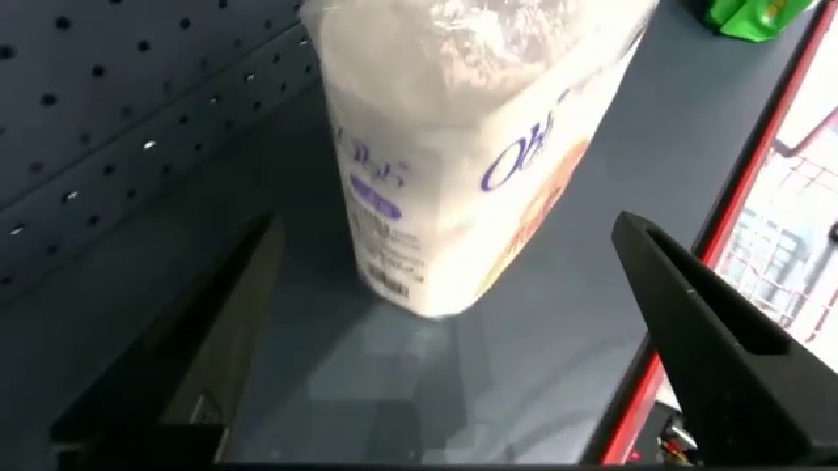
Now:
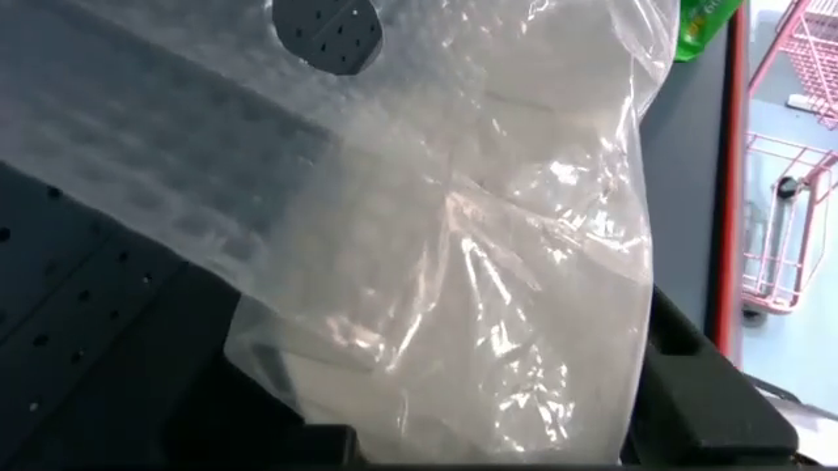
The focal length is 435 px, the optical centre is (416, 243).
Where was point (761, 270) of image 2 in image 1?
[786, 301]
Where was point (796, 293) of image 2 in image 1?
[815, 332]
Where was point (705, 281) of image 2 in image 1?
[707, 218]
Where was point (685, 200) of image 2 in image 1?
[712, 154]
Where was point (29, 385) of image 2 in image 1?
[172, 152]
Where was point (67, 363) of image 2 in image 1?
[196, 147]
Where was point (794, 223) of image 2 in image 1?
[837, 267]
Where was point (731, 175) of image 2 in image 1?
[762, 147]
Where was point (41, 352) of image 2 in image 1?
[185, 129]
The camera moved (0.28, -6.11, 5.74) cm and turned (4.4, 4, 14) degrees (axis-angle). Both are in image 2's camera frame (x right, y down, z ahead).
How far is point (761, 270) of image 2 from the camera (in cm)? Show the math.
In image 1: (786, 301)
Lens distortion: small
Corrected for the turn = (786, 301) rotated by (-4.4, -4, -14) degrees = (745, 247)
Disparity in y = 247 - 270 = -23 px
Pixels from centre = 247 - 243 = 4 px
Depth = (focal length * move down - pixels from centre * move ahead) / disparity = (435 * (-6.11) - 4 * 5.74) / (-23) = (-2657.85 - 22.96) / (-23) = -2680.81 / (-23) = 116.6 cm
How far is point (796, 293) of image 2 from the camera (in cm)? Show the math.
In image 1: (815, 332)
Lens distortion: small
Corrected for the turn = (815, 332) rotated by (-4.4, -4, -14) degrees = (779, 269)
Disparity in y = 269 - 293 = -24 px
Pixels from centre = 269 - 243 = 26 px
Depth = (focal length * move down - pixels from centre * move ahead) / disparity = (435 * (-6.11) - 26 * 5.74) / (-24) = (-2657.85 - 149.24) / (-24) = -2807.09 / (-24) = 117.0 cm
